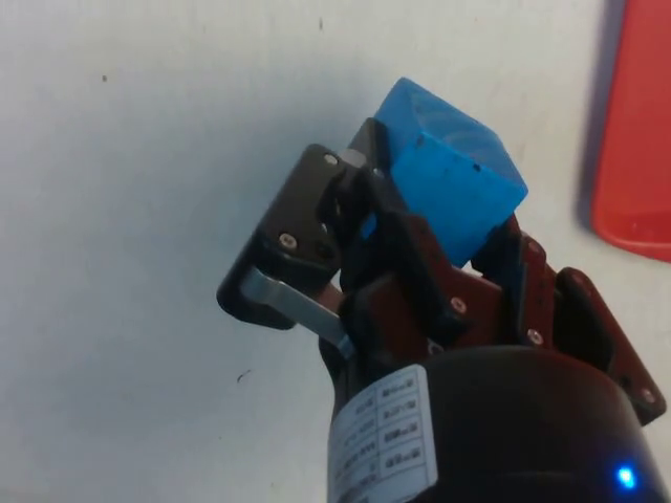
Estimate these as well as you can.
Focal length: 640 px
Q: Distance of the spot at (x=8, y=39) relative to the spot at (x=65, y=170) (centimeters)? Format: JSON
A: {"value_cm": 7.5}
Q: Measure how far the block at (x=450, y=189) and the spot at (x=44, y=114) are from each other. I need it in centimeters. Format: JSON
A: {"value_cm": 25.0}
